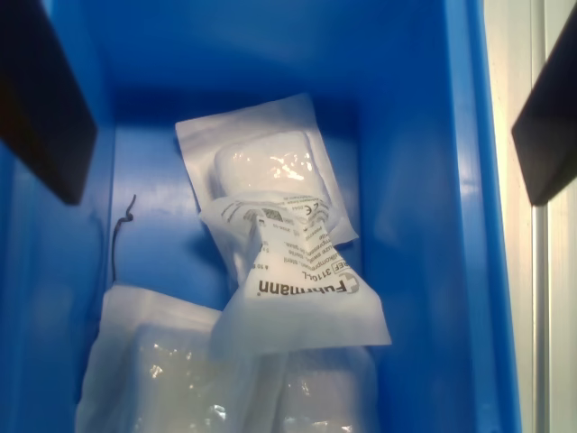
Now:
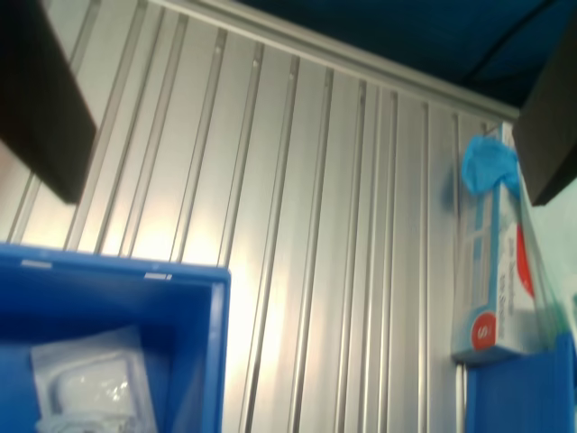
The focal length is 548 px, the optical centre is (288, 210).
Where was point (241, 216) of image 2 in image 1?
out of view
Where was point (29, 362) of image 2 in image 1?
[176, 145]
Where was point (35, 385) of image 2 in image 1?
[187, 172]
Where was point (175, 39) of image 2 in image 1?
out of view
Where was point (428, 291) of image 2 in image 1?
out of view
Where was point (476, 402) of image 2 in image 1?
out of view
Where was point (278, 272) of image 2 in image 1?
[489, 25]
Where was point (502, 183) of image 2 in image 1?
out of view
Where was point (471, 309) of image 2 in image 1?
out of view
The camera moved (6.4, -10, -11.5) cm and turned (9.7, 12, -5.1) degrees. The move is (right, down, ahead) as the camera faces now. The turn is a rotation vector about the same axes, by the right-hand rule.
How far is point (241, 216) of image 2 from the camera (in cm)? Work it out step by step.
Match in image 1: out of view, so can't triangulate
Estimated depth ≈ 49.1 cm
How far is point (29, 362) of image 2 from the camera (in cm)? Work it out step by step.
Match in image 1: (176, 145)
Lens distortion: small
Corrected for the turn = (176, 145) rotated by (-9.7, -12, 5.1) degrees = (53, 221)
Parallax in y = 221 − 362 = -141 px
Pixels from centre = 221 − 210 = 11 px
Depth = (focal length × move down − pixels from centre × move ahead) / parallax = (548 × (-10) − 11 × (-11.5)) / (-141) = (-5480 − (-126.5)) / (-141) = -5353.5 / (-141) = 38.0 cm
